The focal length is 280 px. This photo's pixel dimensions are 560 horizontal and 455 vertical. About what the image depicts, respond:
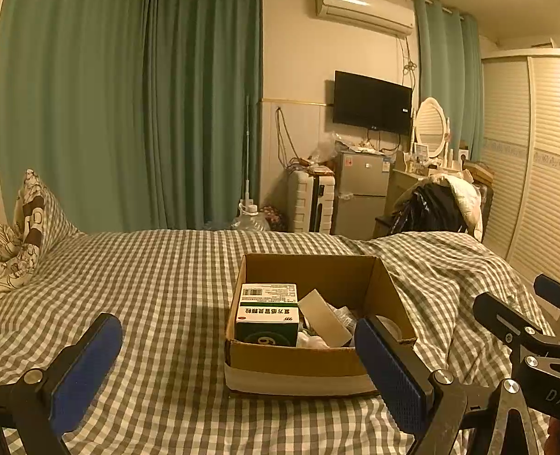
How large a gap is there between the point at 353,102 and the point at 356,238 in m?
1.08

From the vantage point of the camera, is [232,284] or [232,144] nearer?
[232,284]

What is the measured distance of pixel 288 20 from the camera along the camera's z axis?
186.8 centimetres

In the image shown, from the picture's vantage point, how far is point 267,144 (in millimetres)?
2194

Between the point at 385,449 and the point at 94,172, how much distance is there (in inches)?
59.95

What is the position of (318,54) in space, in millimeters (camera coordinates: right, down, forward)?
(359, -1390, 1980)

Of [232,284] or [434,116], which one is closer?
[232,284]

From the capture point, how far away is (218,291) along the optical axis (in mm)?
497

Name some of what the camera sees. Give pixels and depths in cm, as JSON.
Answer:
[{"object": "cardboard box", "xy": [309, 363], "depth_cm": 27.4}, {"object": "green carton", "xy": [268, 320], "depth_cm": 31.8}]

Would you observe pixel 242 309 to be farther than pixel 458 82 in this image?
No

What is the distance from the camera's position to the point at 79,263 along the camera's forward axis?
521mm

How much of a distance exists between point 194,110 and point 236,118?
1.112ft

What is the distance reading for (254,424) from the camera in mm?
275

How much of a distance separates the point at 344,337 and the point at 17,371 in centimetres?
43.0

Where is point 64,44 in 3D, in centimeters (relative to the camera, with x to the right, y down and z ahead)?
(-86.1, -79.8, 74.5)

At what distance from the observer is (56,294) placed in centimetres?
38.1

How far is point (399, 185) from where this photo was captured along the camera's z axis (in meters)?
2.07

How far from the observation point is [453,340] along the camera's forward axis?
0.41 metres
